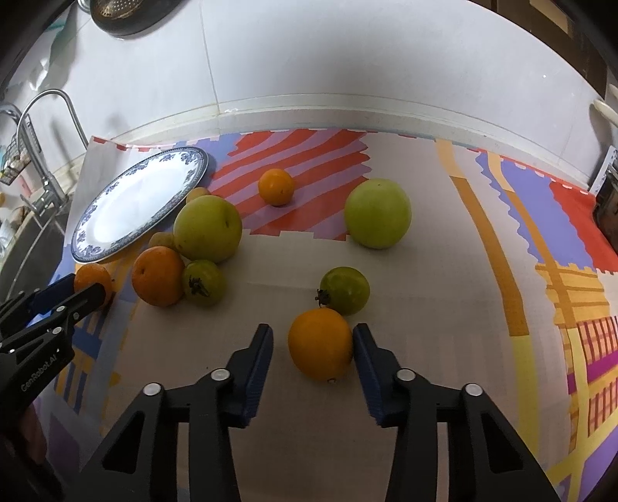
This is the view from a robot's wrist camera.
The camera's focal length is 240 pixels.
Operator: Roughly how far is the spot at (262, 239) from the spot at (499, 275) in the actual scene?
1) 40.9 centimetres 2) 19.5 centimetres
Robot: 2
Operator: Of the two, the spot at (262, 239) and the spot at (436, 185), which is closest to the camera?
1) the spot at (262, 239) 2) the spot at (436, 185)
Robot: 1
Operator: Need depth of the spot at (218, 287) from the camera.
1) 13.7 centimetres 2) 41.7 centimetres 3) 7.8 centimetres 4) 23.9 centimetres
Robot: 1
Operator: Depth reading at the spot at (200, 222)?
1) 45.4 centimetres 2) 13.7 centimetres 3) 24.9 centimetres
Robot: 2
